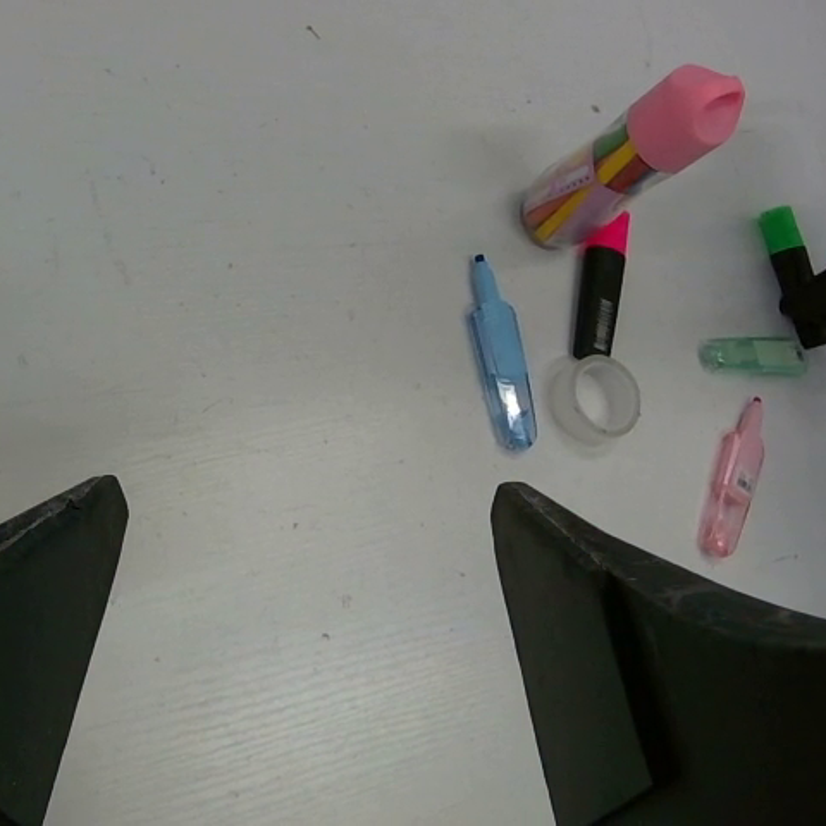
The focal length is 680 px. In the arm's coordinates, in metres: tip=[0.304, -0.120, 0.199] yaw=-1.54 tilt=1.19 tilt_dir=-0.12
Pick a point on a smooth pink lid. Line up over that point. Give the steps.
Smooth pink lid: pixel (689, 112)
Spot straight below the gripper: (184, 556)
Offset right in the picture ≈ 0.197 m
Offset up in the picture ≈ 0.195 m
Picture right, in the arm's axes = (cos(yaw), sin(yaw)) = (cos(-1.54), sin(-1.54)) = (0.031, -1.000)
Picture up, in the arm's axes = (-sin(yaw), cos(yaw)) = (1.000, 0.031)
Move = offset right · picture right + offset up · picture up = 0.197 · (0.031, -1.000) + 0.195 · (1.000, 0.031) = (0.201, -0.191) m
Goal = tip + move = (0.304, -0.120) + (0.201, -0.191) = (0.505, -0.311) m
Length of the move = √(0.201² + (-0.191)²) = 0.277 m
Lined up to begin with (within 0.02 m)? 0.277 ≥ 0.02, so no
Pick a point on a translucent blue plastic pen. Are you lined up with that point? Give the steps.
Translucent blue plastic pen: pixel (493, 326)
Spot straight below the gripper: (184, 556)
Offset right in the picture ≈ 0.162 m
Offset up in the picture ≈ 0.131 m
Picture right, in the arm's axes = (cos(yaw), sin(yaw)) = (cos(-1.54), sin(-1.54)) = (0.031, -1.000)
Picture up, in the arm's axes = (-sin(yaw), cos(yaw)) = (1.000, 0.031)
Move = offset right · picture right + offset up · picture up = 0.162 · (0.031, -1.000) + 0.131 · (1.000, 0.031) = (0.136, -0.158) m
Goal = tip + move = (0.304, -0.120) + (0.136, -0.158) = (0.440, -0.278) m
Length of the move = √(0.136² + (-0.158)²) = 0.208 m
Lined up (within 0.02 m)? 0.208 ≥ 0.02, so no
